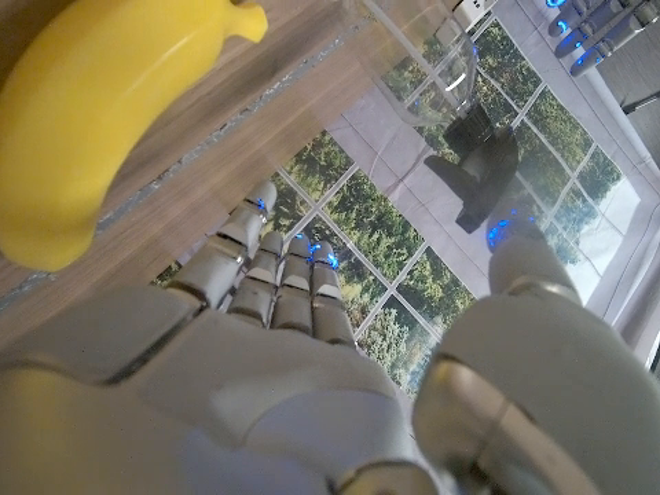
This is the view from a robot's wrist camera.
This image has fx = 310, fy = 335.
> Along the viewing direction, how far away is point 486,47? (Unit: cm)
73.6
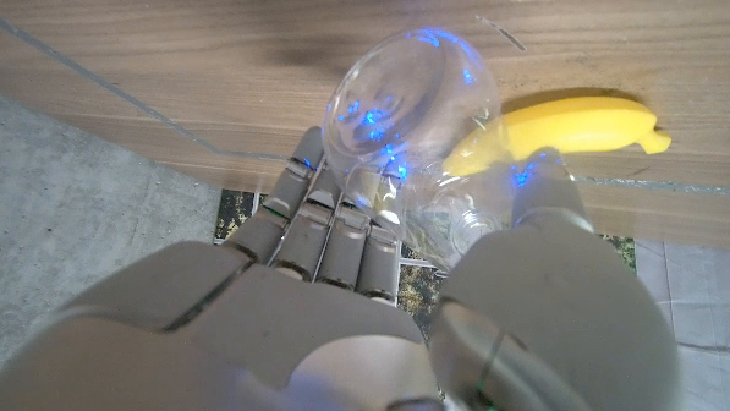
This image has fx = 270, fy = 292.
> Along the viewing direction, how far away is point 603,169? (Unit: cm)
27.8
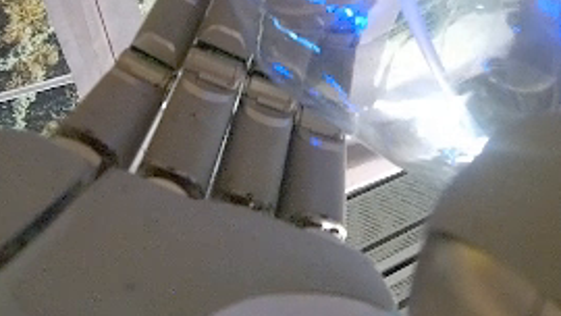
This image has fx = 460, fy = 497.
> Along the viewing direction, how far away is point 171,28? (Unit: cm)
11.4
